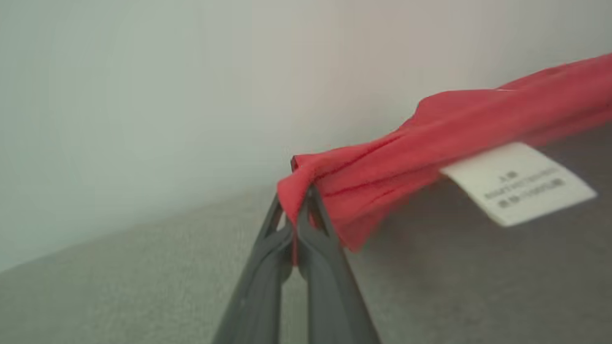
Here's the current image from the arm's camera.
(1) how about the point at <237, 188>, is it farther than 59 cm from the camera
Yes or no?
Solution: no
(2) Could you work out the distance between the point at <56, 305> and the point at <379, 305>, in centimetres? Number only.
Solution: 23.2
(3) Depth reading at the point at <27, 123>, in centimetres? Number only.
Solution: 32.9
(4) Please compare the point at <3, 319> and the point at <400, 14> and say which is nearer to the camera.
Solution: point at <3, 319>
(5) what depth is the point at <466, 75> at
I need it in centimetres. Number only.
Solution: 43.8
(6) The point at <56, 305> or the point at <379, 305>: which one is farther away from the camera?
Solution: point at <56, 305>
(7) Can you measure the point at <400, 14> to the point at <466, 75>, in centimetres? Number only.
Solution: 14.1
